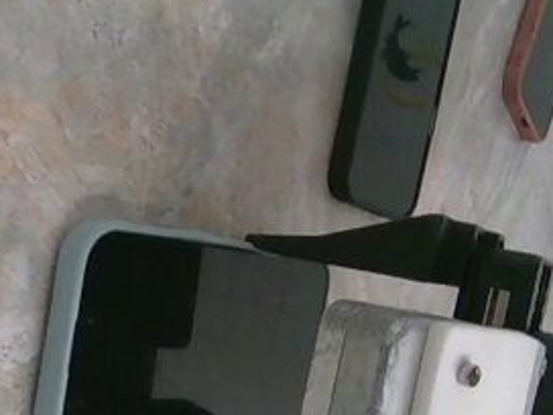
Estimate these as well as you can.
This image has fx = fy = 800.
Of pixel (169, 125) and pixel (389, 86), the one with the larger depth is pixel (389, 86).
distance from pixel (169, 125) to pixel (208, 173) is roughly 2.7 cm
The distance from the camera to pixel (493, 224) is 52.9 cm.
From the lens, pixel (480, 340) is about 18.9 cm away.
